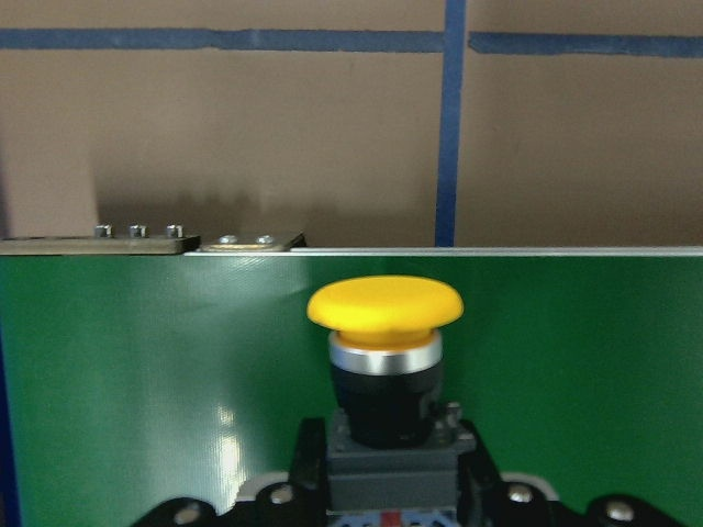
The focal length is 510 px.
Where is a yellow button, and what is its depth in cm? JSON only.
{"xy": [377, 312], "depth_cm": 12.5}
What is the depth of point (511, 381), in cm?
20.3
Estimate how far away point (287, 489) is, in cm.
11.5
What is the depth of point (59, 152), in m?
0.260
